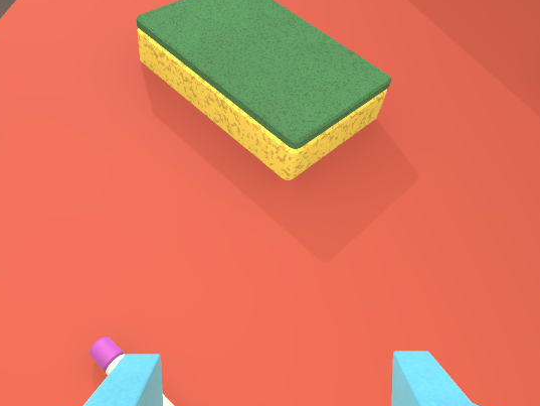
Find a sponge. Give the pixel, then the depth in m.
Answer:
(261, 74), 0.235 m

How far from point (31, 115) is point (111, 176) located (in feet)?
0.18

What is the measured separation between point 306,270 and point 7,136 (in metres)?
0.15

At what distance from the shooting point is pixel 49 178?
217mm

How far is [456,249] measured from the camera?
0.22m

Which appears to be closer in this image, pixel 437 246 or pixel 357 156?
pixel 437 246

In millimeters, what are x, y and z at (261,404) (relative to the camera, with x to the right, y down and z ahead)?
(-3, 69, 170)

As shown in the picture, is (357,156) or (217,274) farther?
(357,156)

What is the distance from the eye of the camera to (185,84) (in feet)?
0.82

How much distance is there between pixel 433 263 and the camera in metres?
0.21

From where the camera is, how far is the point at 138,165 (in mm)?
227

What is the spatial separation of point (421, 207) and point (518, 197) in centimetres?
5.4

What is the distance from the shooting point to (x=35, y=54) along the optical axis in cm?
26.5

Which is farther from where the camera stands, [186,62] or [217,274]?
[186,62]

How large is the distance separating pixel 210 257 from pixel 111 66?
131mm

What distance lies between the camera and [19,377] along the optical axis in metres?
0.17

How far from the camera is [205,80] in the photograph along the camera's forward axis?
9.20 inches

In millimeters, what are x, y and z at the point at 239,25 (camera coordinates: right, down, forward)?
(-16, -93, 257)
